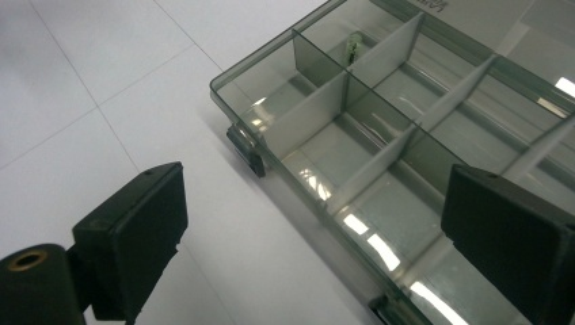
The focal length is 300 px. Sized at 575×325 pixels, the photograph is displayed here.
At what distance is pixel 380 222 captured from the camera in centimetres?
16.8

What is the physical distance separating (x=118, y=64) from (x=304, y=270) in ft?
0.730

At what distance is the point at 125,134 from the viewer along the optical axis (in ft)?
0.704

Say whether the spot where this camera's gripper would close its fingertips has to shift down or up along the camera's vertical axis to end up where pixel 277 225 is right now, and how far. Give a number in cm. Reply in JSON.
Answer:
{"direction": "down", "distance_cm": 3.1}

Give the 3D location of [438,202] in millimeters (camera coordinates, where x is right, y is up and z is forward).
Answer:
(87, -23, 168)

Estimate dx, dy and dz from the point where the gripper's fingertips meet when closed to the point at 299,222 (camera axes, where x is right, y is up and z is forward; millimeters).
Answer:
(-2, -29, 62)

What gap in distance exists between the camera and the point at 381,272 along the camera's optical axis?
0.119 metres

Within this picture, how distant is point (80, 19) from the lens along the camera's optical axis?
27.4 centimetres

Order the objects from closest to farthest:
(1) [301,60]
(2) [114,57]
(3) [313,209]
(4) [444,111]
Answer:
(3) [313,209] < (4) [444,111] < (1) [301,60] < (2) [114,57]

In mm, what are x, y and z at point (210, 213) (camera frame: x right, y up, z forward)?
(-47, -32, 183)

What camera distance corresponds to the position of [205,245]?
17.5 centimetres

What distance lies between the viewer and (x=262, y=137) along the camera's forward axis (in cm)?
15.2

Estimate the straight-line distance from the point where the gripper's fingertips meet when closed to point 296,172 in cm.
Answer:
7.4

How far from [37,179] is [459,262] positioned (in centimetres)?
27.6

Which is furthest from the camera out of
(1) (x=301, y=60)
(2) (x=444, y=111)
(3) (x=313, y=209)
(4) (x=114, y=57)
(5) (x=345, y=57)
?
(4) (x=114, y=57)

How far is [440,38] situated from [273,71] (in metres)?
0.105

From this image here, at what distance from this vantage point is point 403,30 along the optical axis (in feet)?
0.571

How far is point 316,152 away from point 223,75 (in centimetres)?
7.4

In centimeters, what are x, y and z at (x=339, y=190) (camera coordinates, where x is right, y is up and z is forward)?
(2.4, -1.3, 13.4)

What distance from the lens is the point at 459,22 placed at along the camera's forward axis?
219 millimetres

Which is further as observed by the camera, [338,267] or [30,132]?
[30,132]

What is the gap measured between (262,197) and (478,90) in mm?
158

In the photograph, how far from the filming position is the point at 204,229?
17.9 centimetres

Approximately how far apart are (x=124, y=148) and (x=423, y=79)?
217mm

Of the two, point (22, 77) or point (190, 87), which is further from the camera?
point (22, 77)

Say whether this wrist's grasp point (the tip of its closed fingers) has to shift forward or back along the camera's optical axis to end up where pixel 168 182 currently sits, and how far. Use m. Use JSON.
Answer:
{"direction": "back", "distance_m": 0.029}

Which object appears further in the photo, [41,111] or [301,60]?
[41,111]
